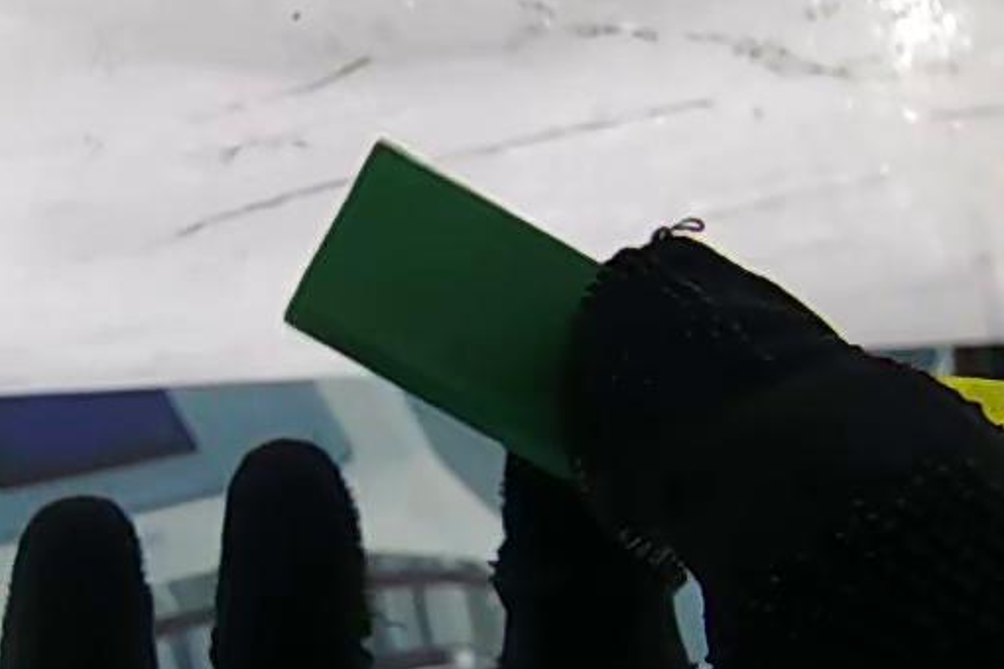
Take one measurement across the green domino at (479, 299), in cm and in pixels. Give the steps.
Physical span ≈ 1.9 cm
Edges: (423, 400), (525, 220)
Apparent span = √((525 - 423)² + (400 - 220)²) = 207 px
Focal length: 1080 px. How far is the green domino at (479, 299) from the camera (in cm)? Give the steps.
Distance = focal length × physical span / apparent span = 1080 × 1.9 / 207 = 9.9 cm
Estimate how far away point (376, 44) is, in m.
0.151
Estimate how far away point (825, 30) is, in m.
0.157
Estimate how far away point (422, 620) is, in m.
0.674
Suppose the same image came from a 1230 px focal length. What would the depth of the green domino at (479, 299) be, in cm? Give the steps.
Distance = focal length × physical span / apparent span = 1230 × 1.9 / 207 = 11.3 cm
